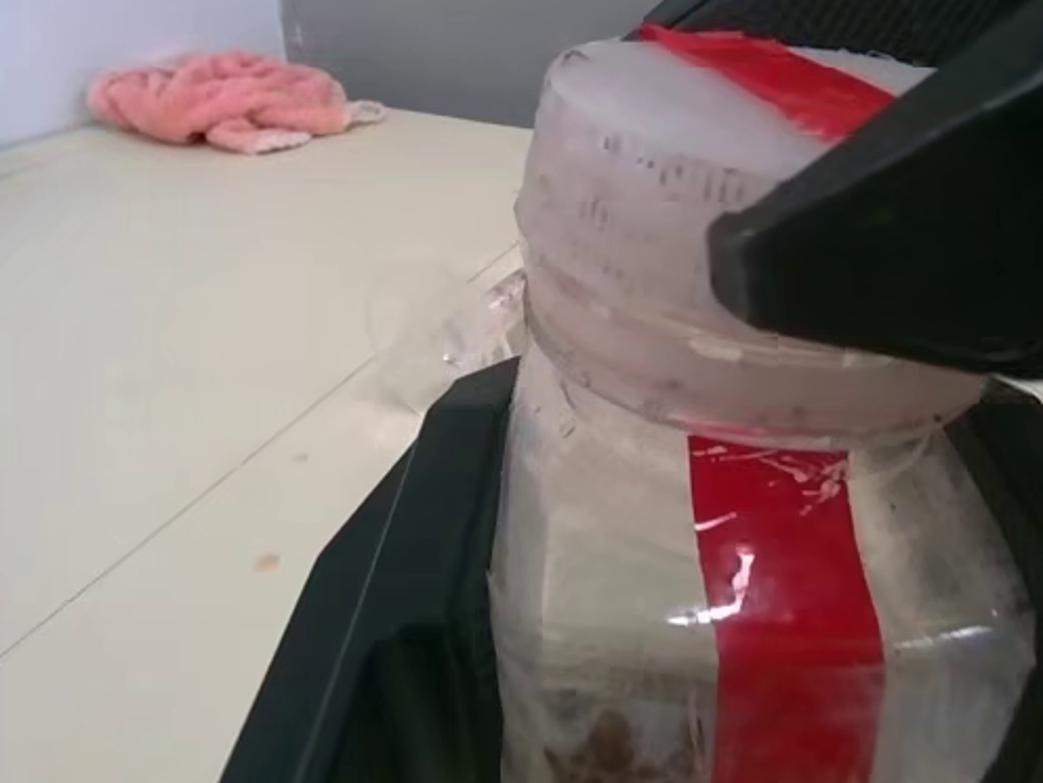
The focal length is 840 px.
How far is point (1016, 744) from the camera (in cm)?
6.1
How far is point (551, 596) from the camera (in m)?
0.06
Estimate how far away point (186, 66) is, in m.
0.64
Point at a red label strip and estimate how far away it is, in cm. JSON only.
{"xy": [781, 565], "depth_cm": 5.8}
